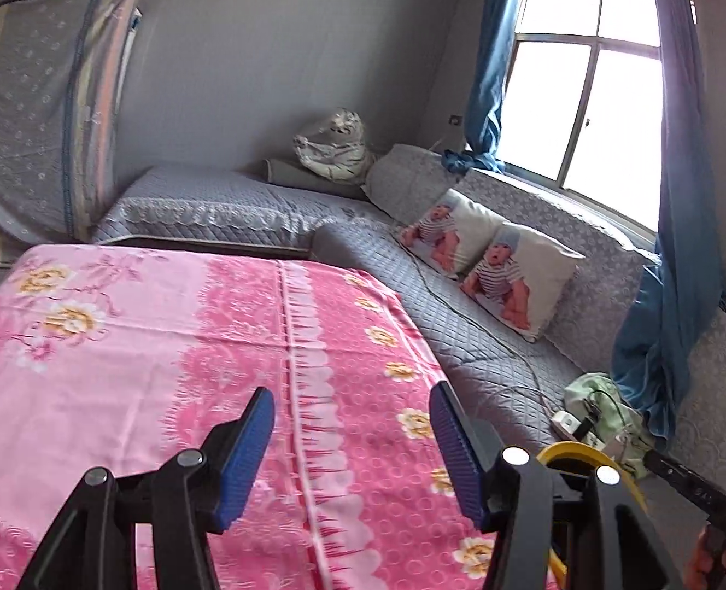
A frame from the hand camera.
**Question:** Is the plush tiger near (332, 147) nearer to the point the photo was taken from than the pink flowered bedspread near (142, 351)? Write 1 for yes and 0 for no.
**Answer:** 0

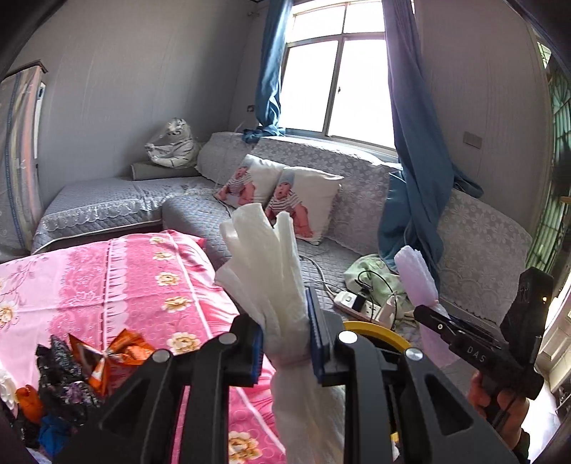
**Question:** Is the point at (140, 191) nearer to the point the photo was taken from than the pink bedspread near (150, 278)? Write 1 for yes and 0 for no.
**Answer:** 0

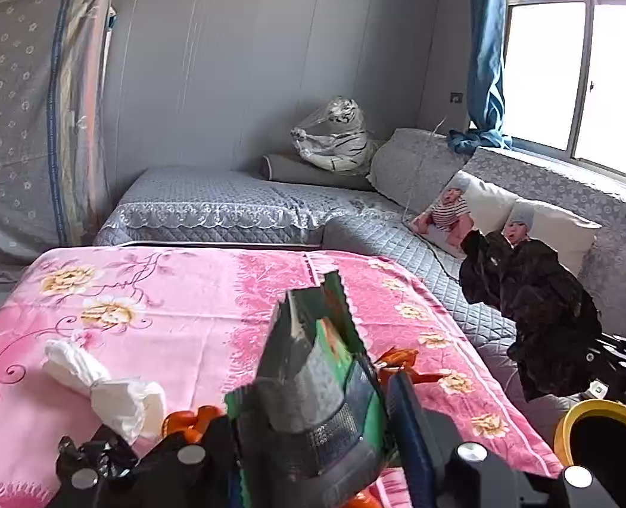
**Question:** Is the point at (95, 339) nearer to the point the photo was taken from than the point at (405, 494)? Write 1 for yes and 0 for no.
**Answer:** 0

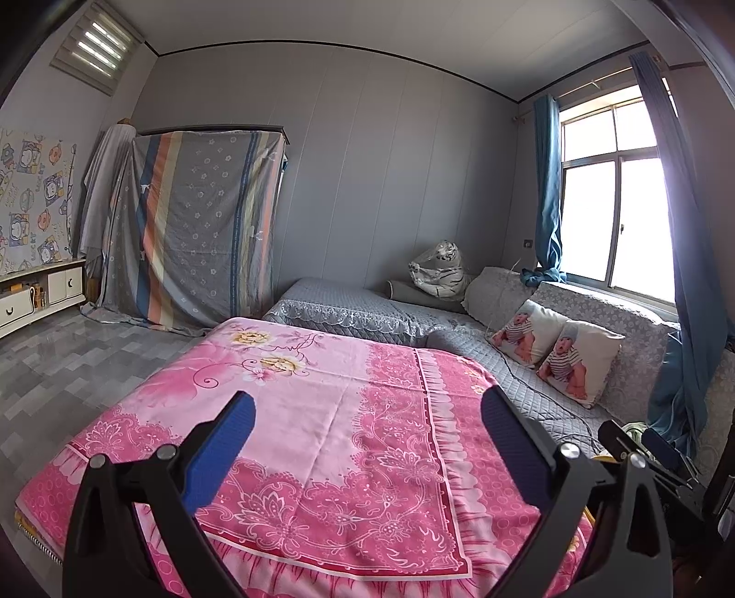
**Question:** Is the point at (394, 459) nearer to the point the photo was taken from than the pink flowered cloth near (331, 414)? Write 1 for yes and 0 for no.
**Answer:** 1

